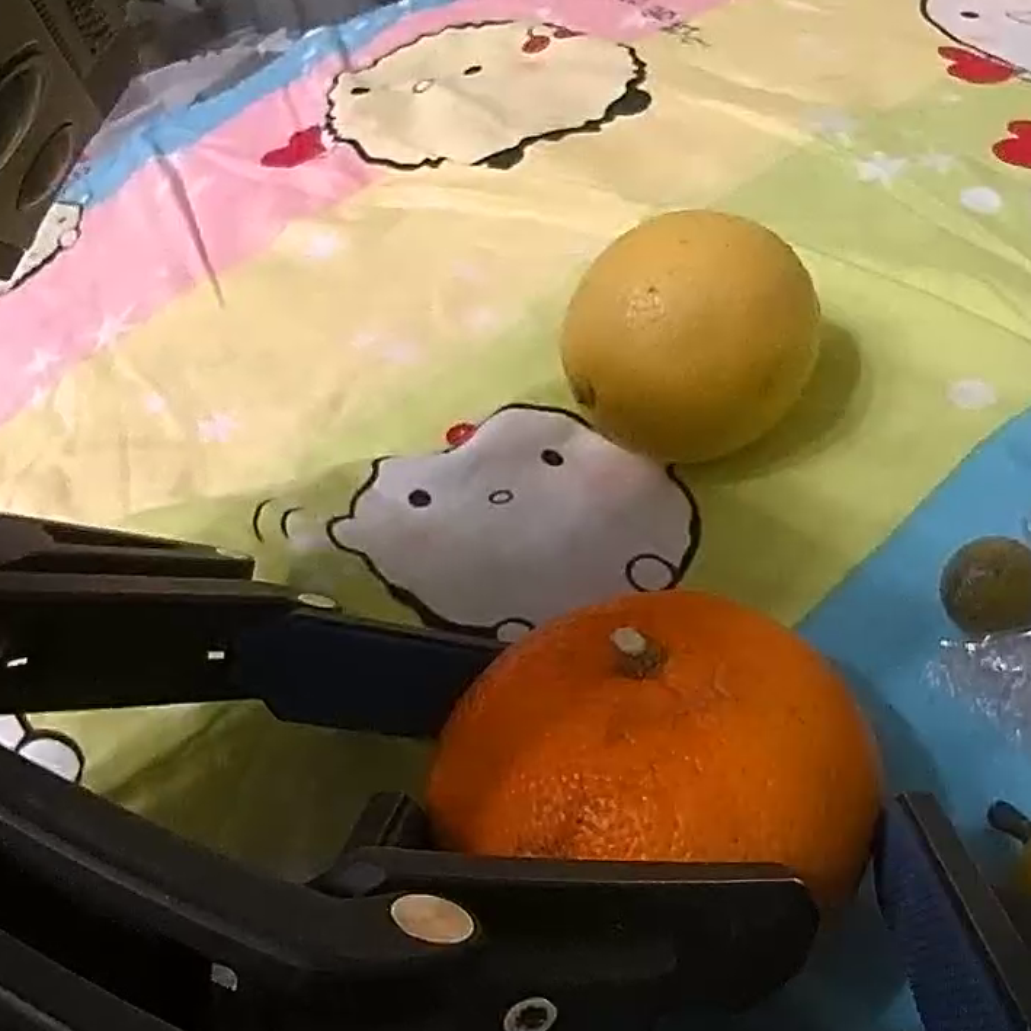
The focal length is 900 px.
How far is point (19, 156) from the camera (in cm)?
8.2
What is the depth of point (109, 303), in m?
0.283
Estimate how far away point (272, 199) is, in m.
0.307
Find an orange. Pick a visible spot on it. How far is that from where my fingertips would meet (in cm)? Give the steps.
Where the fingertips would meet: at (658, 822), depth: about 12.9 cm
Orange: at (646, 726), depth: about 10.5 cm
Ahead = object depth - fingertip depth = 10.5 - 12.9 = -2.4 cm
Right of the fingertips: about -0.2 cm
Down from the fingertips: about -1.9 cm
Total distance = sqrt(ahead^2 + right^2 + down^2) = sqrt((-2.4)^2 + (-0.2)^2 + (-1.9)^2) = 3.1 cm
